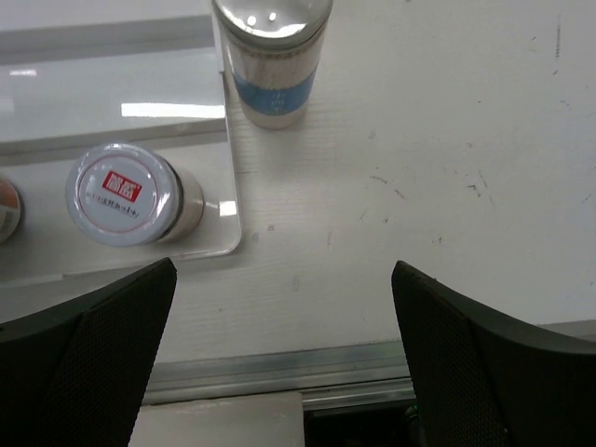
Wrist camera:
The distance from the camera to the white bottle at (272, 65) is 8 inches.
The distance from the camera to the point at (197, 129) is 12 inches.
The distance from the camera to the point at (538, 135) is 13 inches.
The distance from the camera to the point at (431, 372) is 4 inches.
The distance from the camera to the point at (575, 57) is 13 inches.
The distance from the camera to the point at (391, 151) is 12 inches.
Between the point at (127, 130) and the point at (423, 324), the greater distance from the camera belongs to the point at (127, 130).
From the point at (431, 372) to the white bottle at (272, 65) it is 6 inches.
